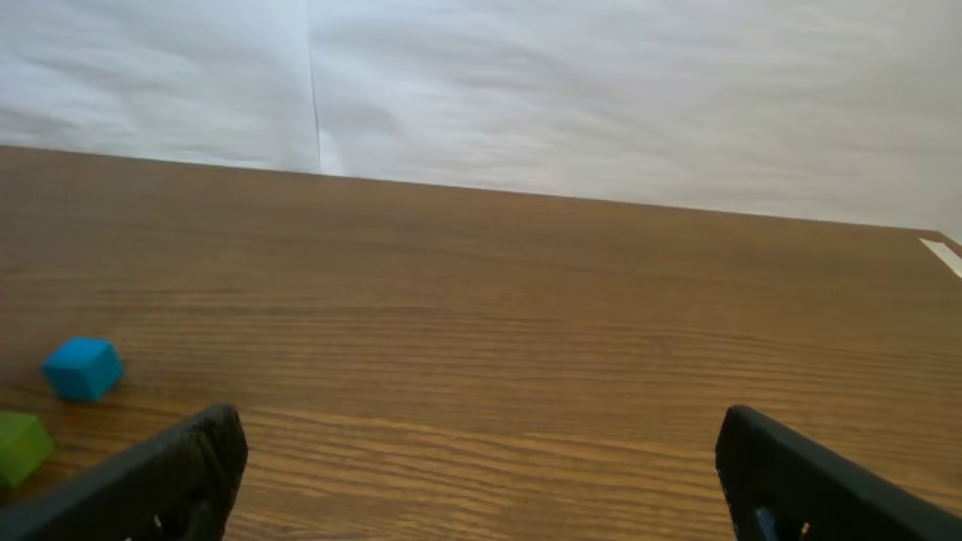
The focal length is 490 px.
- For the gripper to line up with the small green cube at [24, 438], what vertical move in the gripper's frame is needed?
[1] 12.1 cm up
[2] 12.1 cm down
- 2
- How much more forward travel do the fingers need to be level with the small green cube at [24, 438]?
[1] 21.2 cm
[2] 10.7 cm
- 2
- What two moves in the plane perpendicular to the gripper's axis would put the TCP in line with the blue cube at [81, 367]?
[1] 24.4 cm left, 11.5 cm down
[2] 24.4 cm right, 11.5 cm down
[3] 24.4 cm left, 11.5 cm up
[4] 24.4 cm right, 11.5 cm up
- 1
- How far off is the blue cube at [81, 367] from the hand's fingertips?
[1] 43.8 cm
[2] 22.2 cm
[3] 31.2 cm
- 3
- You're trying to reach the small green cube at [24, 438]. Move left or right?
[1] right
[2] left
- 2
